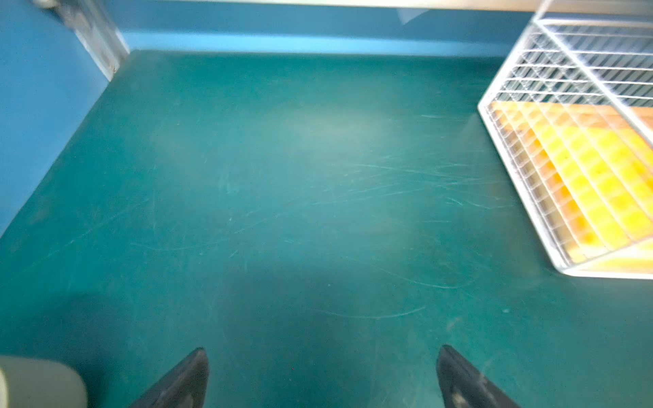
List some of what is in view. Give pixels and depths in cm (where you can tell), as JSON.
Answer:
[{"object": "beige cup", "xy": [38, 381]}, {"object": "shelf", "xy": [565, 148], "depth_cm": 18.3}]

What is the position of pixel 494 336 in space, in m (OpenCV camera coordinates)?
(0.115, 0.074, 0.153)

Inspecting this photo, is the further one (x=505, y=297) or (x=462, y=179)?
(x=462, y=179)

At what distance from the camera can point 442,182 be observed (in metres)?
0.21

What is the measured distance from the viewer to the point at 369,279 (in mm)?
171

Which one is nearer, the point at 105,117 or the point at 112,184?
the point at 112,184

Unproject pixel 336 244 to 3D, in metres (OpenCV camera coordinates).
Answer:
(0.011, 0.021, 0.183)

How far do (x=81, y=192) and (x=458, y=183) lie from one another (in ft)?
1.13

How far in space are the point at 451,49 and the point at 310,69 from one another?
195mm

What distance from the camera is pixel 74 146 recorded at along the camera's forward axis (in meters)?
0.23

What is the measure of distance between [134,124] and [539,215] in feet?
1.31

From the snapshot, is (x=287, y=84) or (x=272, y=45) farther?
(x=272, y=45)

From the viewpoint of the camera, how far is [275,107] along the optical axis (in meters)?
0.26

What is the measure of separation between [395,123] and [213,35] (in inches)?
10.32

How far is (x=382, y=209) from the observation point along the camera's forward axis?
200 millimetres

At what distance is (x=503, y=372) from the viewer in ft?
0.47

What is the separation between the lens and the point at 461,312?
0.525ft

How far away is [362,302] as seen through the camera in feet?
0.53
